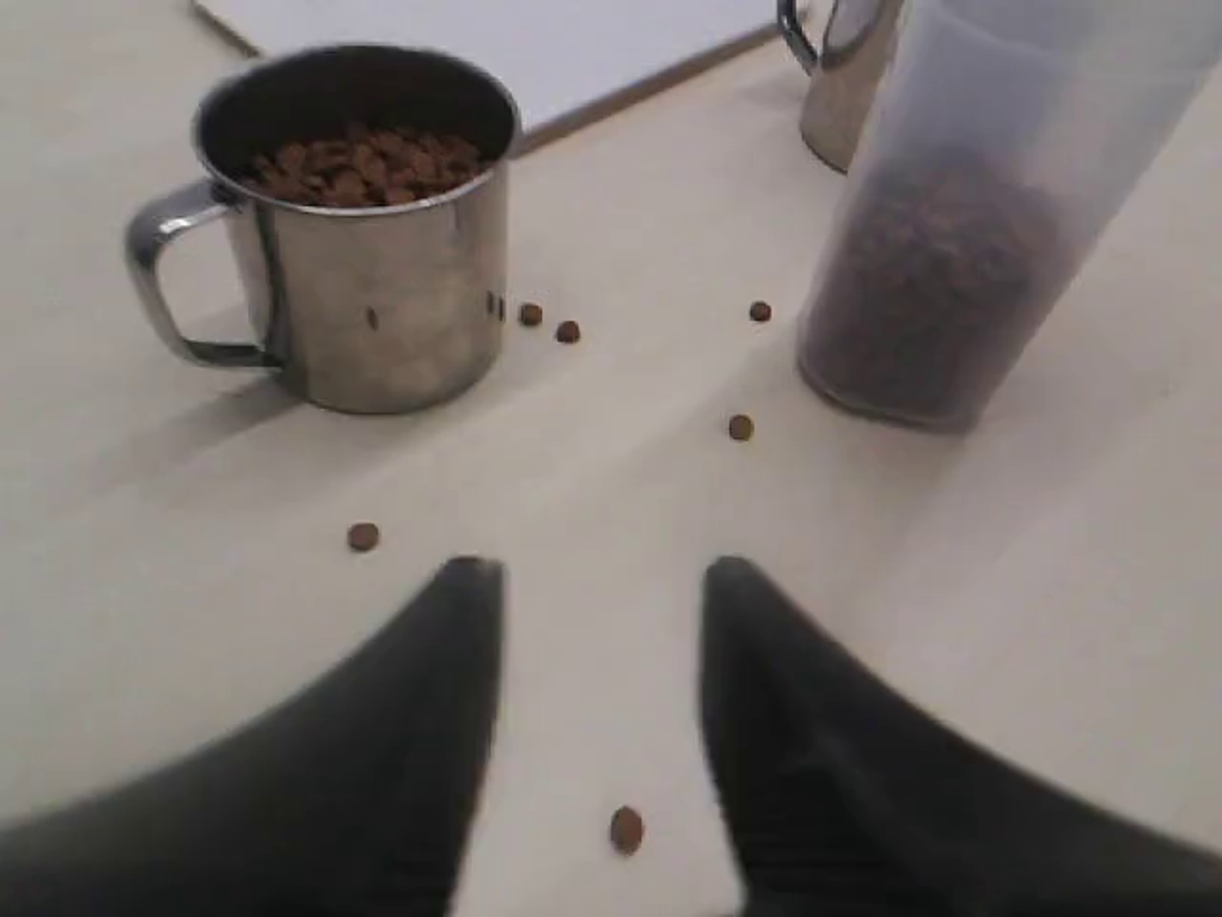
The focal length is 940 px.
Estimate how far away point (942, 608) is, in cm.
24.9
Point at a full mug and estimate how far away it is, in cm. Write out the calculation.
Position in the image: (363, 220)
Endpoints: (139, 214), (507, 239)
Apparent size = √((507 - 139)² + (239 - 214)²) = 369 px
Physical size ≈ 9.2 cm
Depth = focal length × physical size / apparent size = 940 × 9.2 / 369 = 23.4 cm
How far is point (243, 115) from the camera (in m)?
0.258
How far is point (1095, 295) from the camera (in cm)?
34.0
